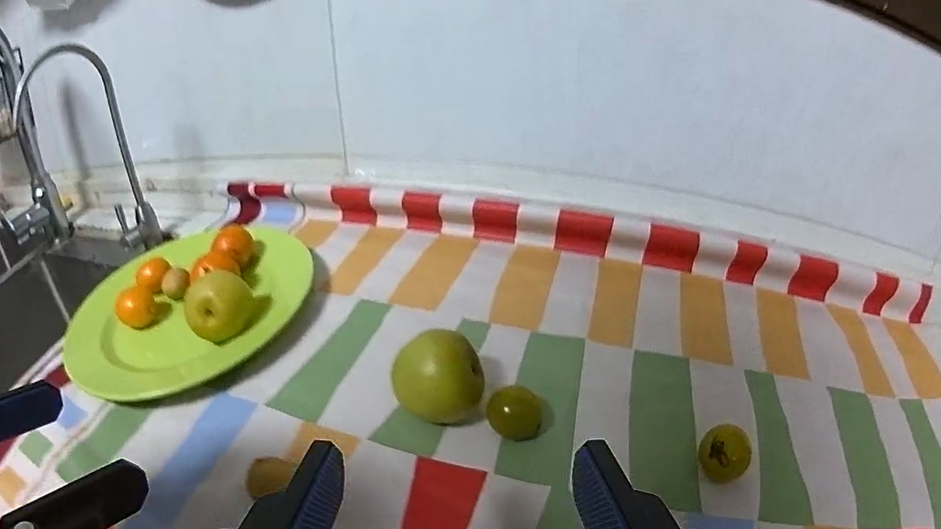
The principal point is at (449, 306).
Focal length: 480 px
### Determine the 3D coordinates of the large green apple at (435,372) in the camera frame, defined as x right, y down, z forward, and express them in centimeters.
(-1.1, 2.6, 23.2)

